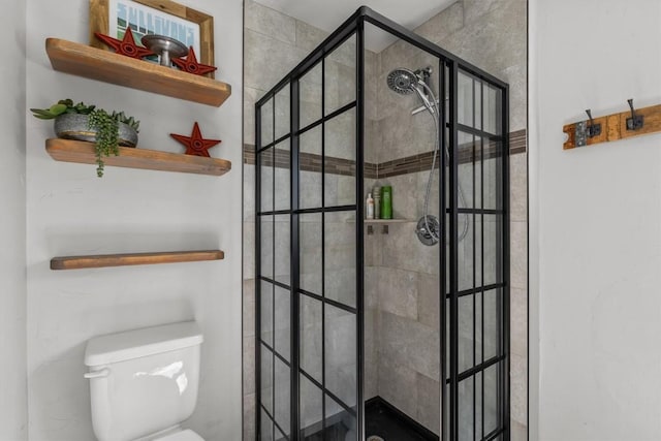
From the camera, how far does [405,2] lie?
1741 mm

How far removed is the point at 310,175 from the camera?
1336 millimetres

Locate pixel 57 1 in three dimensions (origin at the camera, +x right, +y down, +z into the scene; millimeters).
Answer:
(-1079, -865, 1290)

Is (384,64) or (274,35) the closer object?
(274,35)

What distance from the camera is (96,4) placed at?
1.32m

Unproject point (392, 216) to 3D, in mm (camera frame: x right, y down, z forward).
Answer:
(391, -26, 2041)

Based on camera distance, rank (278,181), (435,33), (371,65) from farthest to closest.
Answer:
(371,65), (435,33), (278,181)

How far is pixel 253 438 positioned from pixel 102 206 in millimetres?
1361

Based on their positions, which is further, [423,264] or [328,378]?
[423,264]

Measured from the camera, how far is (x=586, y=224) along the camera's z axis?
4.18ft

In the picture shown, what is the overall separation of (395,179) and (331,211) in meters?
0.96

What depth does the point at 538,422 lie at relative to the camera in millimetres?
1424

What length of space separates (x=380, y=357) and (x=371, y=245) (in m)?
0.76

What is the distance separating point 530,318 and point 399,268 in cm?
75

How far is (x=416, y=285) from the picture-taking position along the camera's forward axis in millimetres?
1917

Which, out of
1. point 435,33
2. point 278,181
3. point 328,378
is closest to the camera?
point 328,378

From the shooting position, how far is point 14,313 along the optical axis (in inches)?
42.2

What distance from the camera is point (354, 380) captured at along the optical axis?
3.68 ft

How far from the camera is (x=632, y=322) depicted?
1.16 m

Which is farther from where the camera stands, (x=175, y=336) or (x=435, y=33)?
(x=435, y=33)

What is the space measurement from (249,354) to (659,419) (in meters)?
1.64

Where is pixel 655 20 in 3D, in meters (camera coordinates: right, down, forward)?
(1.10, -0.68, 1.11)

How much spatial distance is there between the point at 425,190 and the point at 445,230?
0.64 metres
